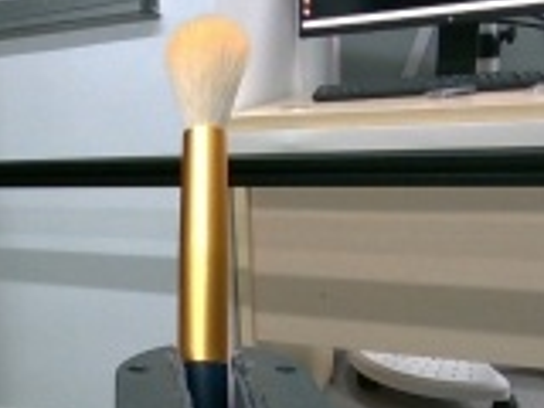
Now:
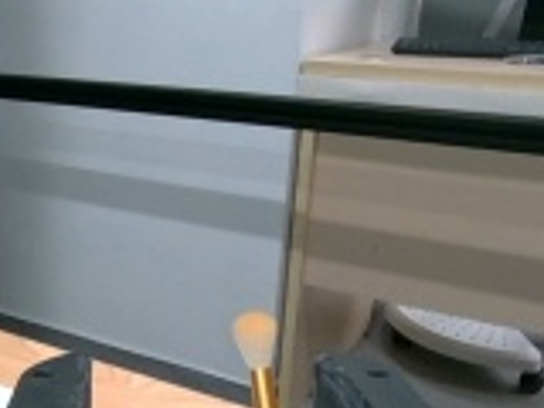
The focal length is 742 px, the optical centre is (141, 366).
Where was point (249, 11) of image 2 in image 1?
[164, 75]
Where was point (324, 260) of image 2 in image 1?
[275, 313]
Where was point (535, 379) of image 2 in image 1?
[507, 407]
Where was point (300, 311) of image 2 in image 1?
hidden
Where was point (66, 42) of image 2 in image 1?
out of view
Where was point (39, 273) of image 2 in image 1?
out of view
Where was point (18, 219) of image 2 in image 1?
out of view
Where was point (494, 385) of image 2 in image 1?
out of view
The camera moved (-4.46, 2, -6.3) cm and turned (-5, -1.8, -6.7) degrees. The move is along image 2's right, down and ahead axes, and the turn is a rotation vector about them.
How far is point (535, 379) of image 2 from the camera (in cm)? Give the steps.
Match in image 1: (507, 407)
Lens distortion: small
Without the rotation = (507, 407) rotated by (5, 1.8, 6.7) degrees = (531, 387)
Parallax in y = 387 - 379 = 8 px, too small to triangulate
Estimated depth ~ 175.3 cm
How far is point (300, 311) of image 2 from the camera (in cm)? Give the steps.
Match in image 1: hidden, so can't triangulate
Estimated depth ~ 150.4 cm
